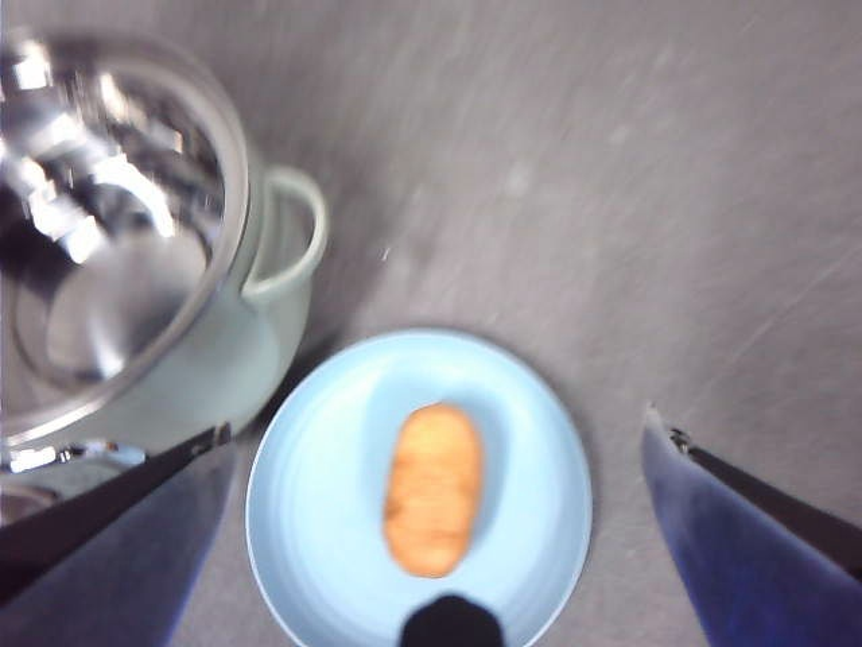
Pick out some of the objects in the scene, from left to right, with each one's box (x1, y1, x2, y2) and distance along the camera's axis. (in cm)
- metal pot: [0, 36, 329, 526]; 42.6 cm
- light blue plate: [246, 330, 591, 647]; 36.2 cm
- orange bread roll: [384, 403, 482, 577]; 32.0 cm

